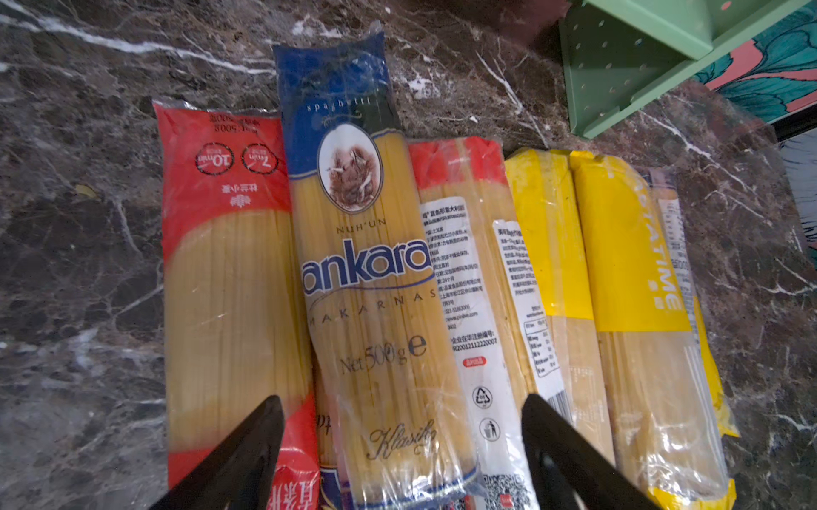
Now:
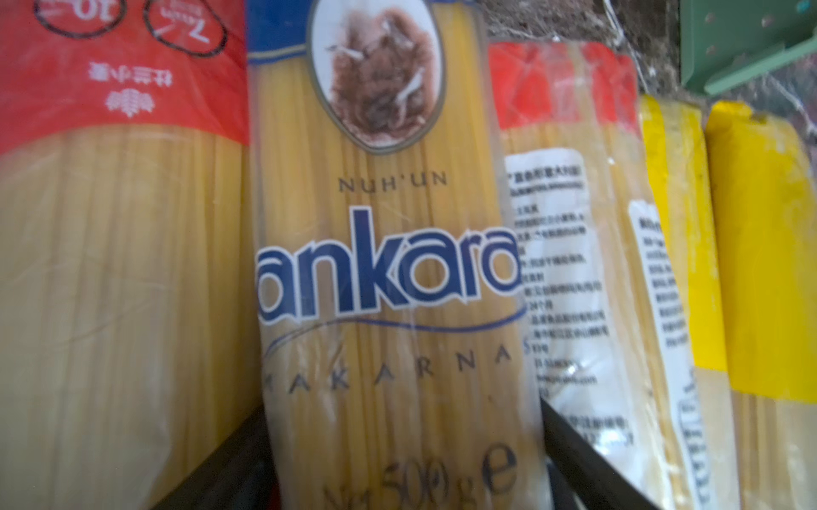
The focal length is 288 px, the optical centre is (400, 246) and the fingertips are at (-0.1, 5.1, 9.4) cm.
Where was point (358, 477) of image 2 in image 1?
[355, 353]
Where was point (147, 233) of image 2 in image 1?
[251, 260]
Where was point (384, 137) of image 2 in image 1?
[355, 206]
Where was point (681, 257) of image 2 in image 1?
[555, 249]
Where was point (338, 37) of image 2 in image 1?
[331, 163]
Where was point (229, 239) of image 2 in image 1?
[286, 261]
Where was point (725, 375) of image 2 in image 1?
[592, 321]
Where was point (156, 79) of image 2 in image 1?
[250, 188]
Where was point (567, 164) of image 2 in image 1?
[456, 204]
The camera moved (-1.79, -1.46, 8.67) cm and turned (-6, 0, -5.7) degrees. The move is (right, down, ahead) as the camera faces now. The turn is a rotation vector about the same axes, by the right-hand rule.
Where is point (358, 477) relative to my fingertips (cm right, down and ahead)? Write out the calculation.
In image 1: (355, 353)
Lens distortion: small
Without the rotation = (355, 353) rotated by (6, 0, 5.7) degrees = (348, 315)
Disparity in y = 315 - 477 = -162 px
Pixels from centre = 315 - 246 = 69 px
Depth = (focal length × move down - pixels from centre × move ahead) / disparity = (288 × (-1.46) - 69 × 8.67) / (-162) = (-420.48 - 598.23) / (-162) = -1018.71 / (-162) = 6.3 cm
Right of the camera ≈ -0.9 cm
Down from the camera ≈ 4.8 cm
Offset = (right, down, depth) - fingertips = (-0.9, 4.8, 6.3) - (-0.1, 5.1, 9.4) = (-0.8, -0.3, -3.1) cm
Would the fingertips close on that exact spot? maybe
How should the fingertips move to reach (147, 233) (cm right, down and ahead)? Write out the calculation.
In image 1: (251, 260)
Lens distortion: small
Without the rotation = (251, 260) rotated by (6, 0, 5.7) degrees = (251, 215)
Disparity in x = 251 - 147 = 104 px
Pixels from centre = 251 - 400 = -149 px
Depth = (focal length × move right - pixels from centre × move ahead) / disparity = (288 × (-1.79) - (-149) × 8.67) / 104 = (-515.52 - (-1291.83)) / 104 = 776.31 / 104 = 7.5 cm
Right of the camera = (x - centre x) × depth / focal length = (147 - 400) × 7.5 / 288 = -6.6 cm
Down from the camera = (y - centre y) × depth / focal length = (233 - 246) × 7.5 / 288 = -0.3 cm
Offset = (right, down, depth) - fingertips = (-6.6, -0.3, 7.5) - (-0.1, 5.1, 9.4) = (-6.5, -5.4, -1.9) cm
Would the fingertips close on that exact spot? no
